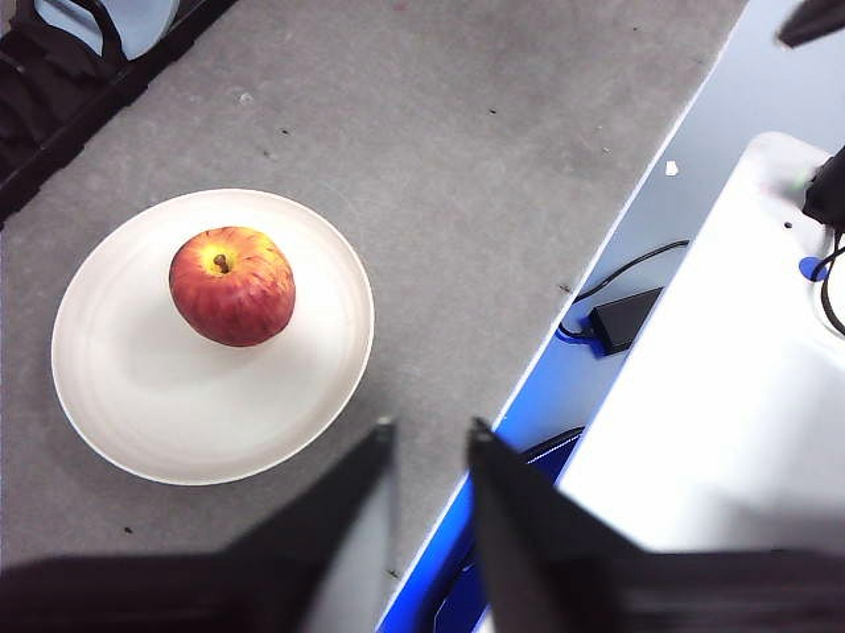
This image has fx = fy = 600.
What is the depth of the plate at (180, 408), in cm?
38.1
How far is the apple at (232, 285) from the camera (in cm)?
35.3
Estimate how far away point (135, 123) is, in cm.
47.2
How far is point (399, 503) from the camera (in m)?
0.372
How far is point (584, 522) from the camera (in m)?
0.086
